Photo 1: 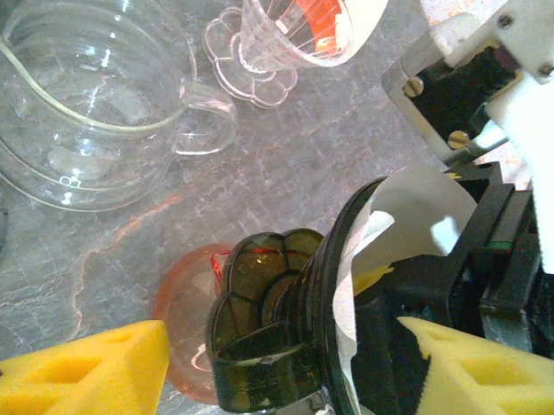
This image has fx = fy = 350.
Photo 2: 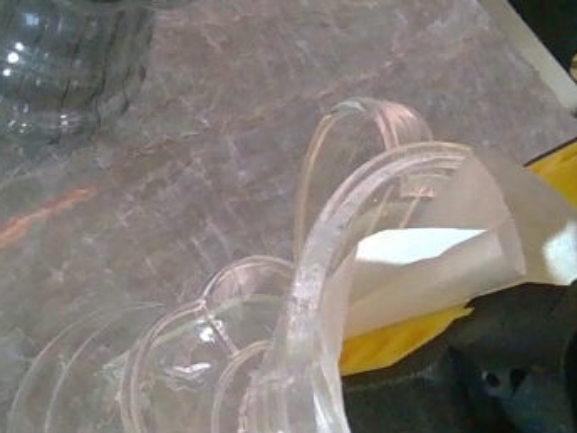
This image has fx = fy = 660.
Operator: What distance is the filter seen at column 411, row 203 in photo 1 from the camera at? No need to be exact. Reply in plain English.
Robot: The camera is 13 cm from the filter seen at column 411, row 203 in photo 1.
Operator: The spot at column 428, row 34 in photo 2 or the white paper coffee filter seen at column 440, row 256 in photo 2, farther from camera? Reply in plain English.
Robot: The spot at column 428, row 34 in photo 2 is the more distant one.
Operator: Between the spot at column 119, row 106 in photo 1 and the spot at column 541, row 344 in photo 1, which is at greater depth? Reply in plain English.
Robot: The spot at column 119, row 106 in photo 1 is more distant.
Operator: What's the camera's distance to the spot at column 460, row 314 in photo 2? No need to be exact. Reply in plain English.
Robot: I'd estimate 13 cm.
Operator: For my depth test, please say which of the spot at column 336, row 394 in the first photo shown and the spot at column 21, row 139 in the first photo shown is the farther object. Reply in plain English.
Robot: The more distant is the spot at column 21, row 139 in the first photo shown.
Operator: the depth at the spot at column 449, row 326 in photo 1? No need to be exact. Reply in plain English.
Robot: Depth: 9 cm.
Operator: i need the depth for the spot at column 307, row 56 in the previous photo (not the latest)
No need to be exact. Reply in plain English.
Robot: Roughly 25 cm from the viewpoint.
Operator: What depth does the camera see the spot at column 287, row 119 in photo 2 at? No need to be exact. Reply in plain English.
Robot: Roughly 36 cm from the viewpoint.
